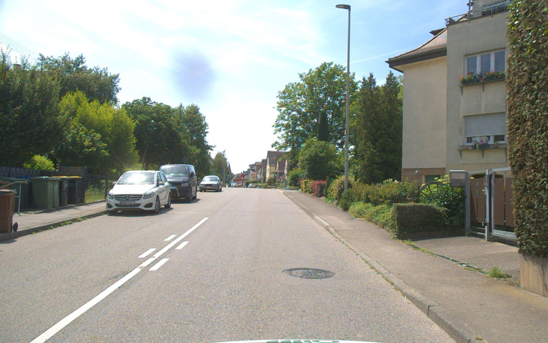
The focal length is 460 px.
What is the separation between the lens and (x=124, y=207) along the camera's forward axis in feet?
53.9

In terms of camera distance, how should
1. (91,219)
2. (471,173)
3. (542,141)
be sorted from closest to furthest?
1. (542,141)
2. (471,173)
3. (91,219)

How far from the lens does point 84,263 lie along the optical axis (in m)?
7.48

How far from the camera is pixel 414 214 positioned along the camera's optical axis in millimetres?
11582

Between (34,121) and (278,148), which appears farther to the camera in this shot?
(278,148)

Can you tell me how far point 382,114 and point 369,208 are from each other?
29519mm

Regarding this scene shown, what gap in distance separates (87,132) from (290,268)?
83.6 feet

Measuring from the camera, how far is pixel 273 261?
7943mm

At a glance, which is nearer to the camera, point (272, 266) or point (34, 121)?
point (272, 266)

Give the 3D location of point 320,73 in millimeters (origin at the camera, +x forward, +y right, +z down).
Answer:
(61693, 5574, -12193)

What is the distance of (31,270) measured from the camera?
22.6ft

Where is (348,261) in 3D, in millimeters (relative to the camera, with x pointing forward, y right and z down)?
(8002, 1218, 1538)

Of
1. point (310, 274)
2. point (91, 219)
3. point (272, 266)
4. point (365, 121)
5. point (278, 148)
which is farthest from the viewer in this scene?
point (278, 148)

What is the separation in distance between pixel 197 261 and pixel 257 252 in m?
1.35

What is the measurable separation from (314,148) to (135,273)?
32.9 m

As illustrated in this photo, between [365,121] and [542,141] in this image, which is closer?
[542,141]

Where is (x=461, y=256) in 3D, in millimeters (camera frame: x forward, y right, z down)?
(8412, 3346, 1519)

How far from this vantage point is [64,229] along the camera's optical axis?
40.2 ft

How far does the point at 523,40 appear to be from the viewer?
5.53 meters

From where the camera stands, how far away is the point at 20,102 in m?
17.7

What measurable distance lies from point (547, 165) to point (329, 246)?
518 centimetres

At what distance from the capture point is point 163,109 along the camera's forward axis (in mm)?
55205

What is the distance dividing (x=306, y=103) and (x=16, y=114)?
52.0 metres
